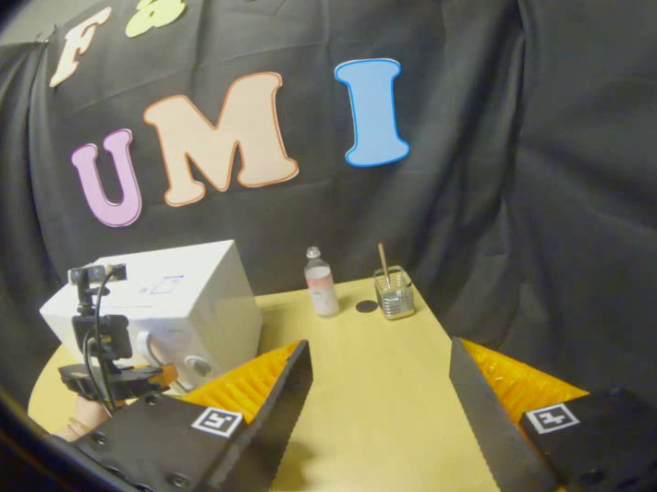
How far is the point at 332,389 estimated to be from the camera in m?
0.49

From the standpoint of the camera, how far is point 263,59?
1.852ft

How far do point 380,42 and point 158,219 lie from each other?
2.555ft

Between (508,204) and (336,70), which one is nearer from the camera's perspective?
(336,70)

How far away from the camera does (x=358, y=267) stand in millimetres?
835

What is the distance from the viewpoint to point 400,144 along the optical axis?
680 mm

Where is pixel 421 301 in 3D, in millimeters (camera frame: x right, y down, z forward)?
(224, 158, 694)

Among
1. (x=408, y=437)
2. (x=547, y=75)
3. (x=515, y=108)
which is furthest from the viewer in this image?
(x=515, y=108)

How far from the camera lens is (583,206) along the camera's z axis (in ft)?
1.58

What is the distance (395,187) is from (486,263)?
1.361 ft

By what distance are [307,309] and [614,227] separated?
30.50 inches

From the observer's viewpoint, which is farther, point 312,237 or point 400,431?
point 312,237

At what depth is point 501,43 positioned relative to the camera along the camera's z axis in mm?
525

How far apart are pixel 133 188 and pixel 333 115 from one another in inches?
23.22

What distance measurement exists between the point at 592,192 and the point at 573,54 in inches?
15.49

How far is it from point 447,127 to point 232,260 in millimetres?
623

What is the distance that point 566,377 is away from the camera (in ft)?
1.95

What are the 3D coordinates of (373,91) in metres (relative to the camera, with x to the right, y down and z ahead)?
(0.094, -0.412, 0.612)

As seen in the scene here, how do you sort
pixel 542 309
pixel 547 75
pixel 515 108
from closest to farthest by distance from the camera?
pixel 547 75 → pixel 515 108 → pixel 542 309

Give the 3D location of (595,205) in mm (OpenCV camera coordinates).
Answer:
(573, -88, 447)

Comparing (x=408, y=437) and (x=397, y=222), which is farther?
(x=397, y=222)

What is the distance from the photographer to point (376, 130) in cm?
66.2

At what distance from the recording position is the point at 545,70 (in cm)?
46.9
